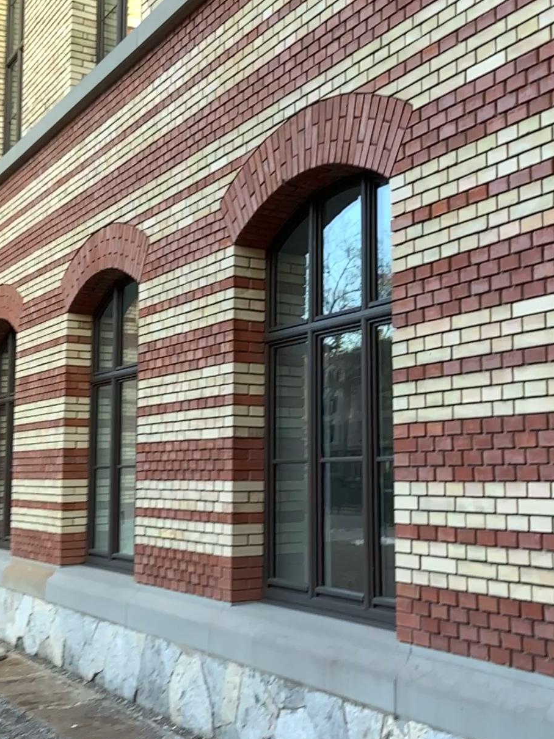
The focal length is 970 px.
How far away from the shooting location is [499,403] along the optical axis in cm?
417

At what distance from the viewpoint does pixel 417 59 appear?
4790 millimetres

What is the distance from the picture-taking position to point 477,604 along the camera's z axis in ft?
13.8

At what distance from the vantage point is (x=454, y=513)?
14.4 feet

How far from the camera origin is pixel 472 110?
174 inches

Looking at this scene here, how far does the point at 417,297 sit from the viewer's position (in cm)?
472

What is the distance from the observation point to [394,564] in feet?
15.6

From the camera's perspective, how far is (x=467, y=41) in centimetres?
448
